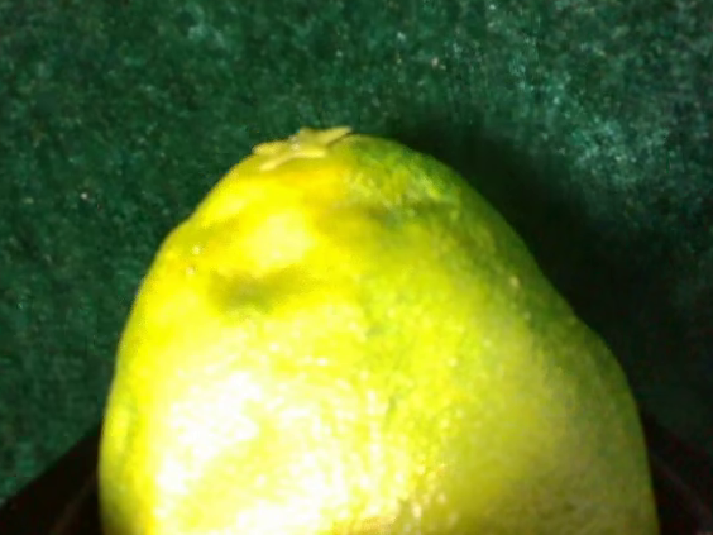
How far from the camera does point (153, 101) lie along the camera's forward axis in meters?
0.12

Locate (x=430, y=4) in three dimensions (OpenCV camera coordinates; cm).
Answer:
(1.1, -4.0, 11.6)

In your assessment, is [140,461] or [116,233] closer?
[140,461]

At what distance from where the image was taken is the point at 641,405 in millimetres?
133

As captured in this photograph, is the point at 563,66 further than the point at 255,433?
Yes

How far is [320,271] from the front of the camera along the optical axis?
0.251 feet

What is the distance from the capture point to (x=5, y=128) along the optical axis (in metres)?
0.12

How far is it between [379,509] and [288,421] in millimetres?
11

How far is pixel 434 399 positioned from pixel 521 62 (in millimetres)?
65

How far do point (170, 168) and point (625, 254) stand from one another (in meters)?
0.07

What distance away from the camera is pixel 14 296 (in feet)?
0.42

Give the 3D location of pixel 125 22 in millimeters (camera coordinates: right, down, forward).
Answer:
(-35, -37, 116)

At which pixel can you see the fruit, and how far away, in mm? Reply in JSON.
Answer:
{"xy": [367, 357], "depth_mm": 74}

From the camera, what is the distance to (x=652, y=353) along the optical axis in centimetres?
13.1

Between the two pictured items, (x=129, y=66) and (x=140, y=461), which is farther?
(x=129, y=66)

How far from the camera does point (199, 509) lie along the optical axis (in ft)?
0.23

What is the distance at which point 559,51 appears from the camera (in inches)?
4.64
